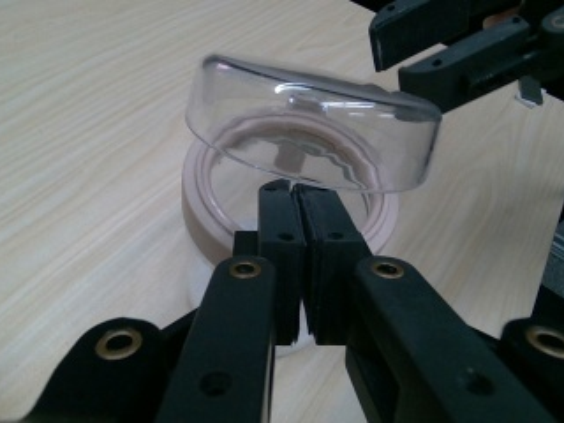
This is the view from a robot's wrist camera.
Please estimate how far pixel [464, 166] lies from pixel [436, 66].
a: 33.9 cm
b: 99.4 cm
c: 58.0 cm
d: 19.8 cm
d
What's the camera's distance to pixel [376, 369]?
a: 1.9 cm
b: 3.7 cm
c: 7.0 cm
c
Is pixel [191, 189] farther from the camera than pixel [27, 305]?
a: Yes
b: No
b
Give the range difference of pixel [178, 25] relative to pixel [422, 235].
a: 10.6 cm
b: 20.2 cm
a
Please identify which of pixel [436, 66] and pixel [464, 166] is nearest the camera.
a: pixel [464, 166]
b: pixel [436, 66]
b
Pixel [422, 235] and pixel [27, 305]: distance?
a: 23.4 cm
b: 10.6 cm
a
